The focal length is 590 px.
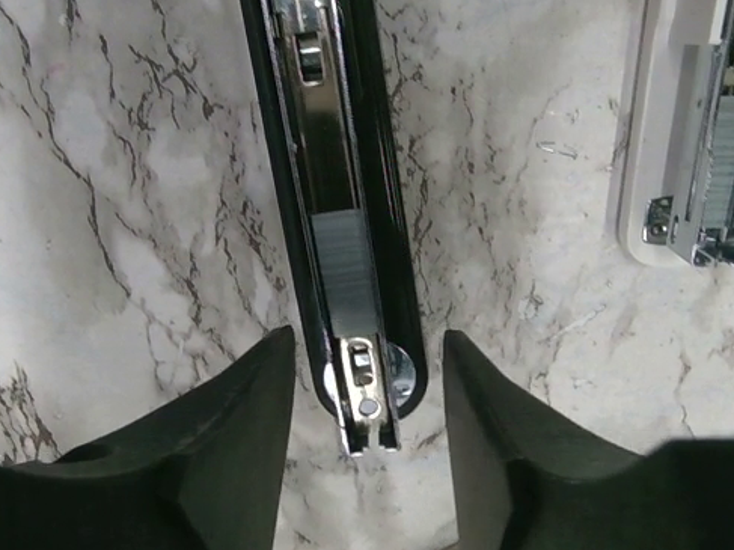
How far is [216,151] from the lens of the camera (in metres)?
0.17

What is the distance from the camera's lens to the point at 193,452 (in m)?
0.08

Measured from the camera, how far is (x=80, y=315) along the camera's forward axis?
0.18 metres

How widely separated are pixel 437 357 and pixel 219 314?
0.232 feet

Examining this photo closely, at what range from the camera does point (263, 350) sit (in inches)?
5.05

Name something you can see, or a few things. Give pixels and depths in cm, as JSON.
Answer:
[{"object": "black stapler", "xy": [330, 158], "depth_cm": 14.1}, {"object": "ribbed silvery staple strip", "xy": [335, 270], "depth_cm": 15.0}, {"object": "pale teal bar", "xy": [727, 154], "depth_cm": 14.1}]

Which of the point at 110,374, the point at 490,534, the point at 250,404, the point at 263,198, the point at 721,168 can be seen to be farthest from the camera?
the point at 110,374

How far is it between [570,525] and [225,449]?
0.195ft

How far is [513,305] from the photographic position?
18.5 cm

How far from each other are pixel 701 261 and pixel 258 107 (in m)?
0.12

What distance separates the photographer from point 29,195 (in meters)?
0.17

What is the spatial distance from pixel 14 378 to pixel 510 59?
181 millimetres

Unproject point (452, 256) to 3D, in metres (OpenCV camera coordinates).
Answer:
(0.026, -0.005, 0.178)

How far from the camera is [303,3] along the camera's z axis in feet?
0.41

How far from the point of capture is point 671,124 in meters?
0.15

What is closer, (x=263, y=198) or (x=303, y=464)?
(x=263, y=198)

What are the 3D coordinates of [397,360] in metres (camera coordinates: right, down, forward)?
(0.009, 0.026, 0.179)

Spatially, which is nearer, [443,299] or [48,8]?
[48,8]
